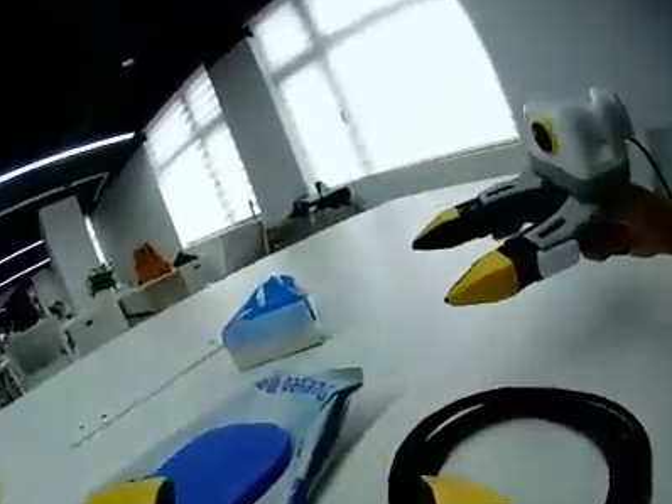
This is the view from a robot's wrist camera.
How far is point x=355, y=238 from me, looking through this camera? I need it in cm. 107.4
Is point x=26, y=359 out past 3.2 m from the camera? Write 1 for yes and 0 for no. 0
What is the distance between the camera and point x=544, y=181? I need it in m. 0.251
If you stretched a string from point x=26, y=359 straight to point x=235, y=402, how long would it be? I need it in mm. 2470
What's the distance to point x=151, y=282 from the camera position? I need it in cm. 288.8
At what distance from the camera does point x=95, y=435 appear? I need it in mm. 302
